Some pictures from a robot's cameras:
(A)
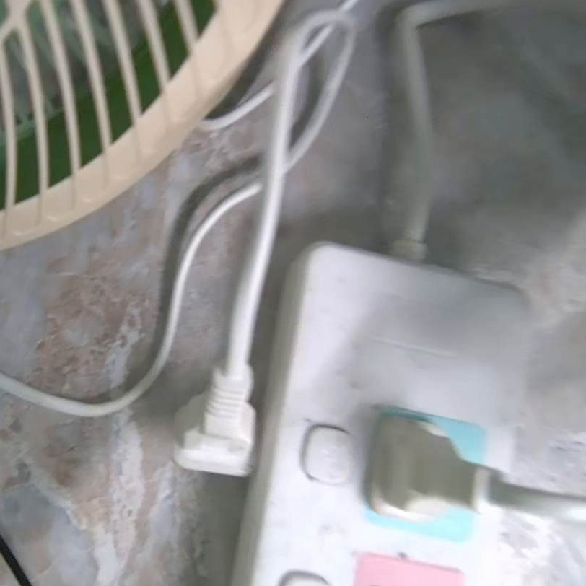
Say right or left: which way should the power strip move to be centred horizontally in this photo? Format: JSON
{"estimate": "left"}
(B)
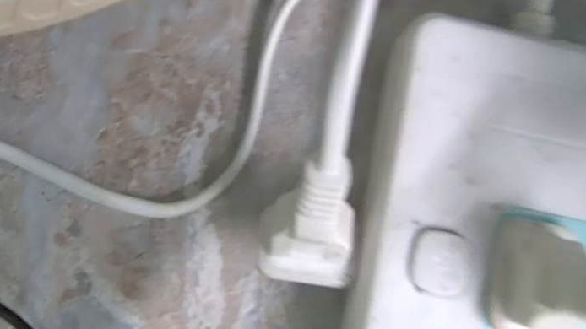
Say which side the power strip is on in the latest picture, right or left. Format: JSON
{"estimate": "right"}
